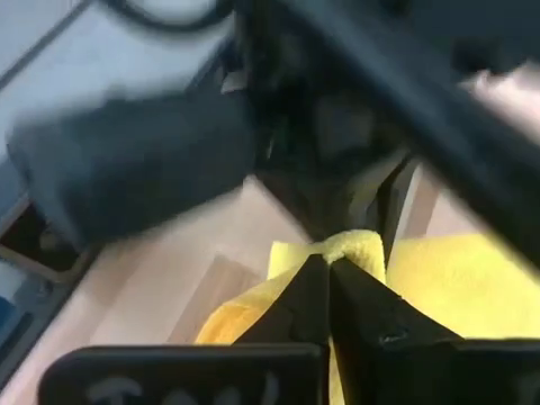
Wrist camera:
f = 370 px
Operator: Can you tell how far the yellow towel near <353, 243> is from the camera?
Robot: Looks like 11.2 cm.
Operator: From where this photo was taken, how far away is the spot at <519, 288>?
Robot: I'd say 15.4 cm.
Operator: How far is the spot at <27, 69> from where the picture was taken?
Robot: Estimated at 151.3 cm.
Operator: Which is the far one, the spot at <6, 41> or the spot at <297, 59>?
Robot: The spot at <6, 41>, by depth.
Operator: Let me know the depth of the spot at <122, 302>.
Robot: 17.3 cm or so.
Operator: Along the viewing direction, how far away is the spot at <8, 362>?
Robot: Roughly 16.7 cm.
Operator: Depth to the spot at <117, 44>, please.
Robot: It's roughly 152.4 cm from the lens.
Operator: Distance, the yellow towel near <353, 243> to the spot at <297, 59>?
Robot: It's about 5.6 cm.
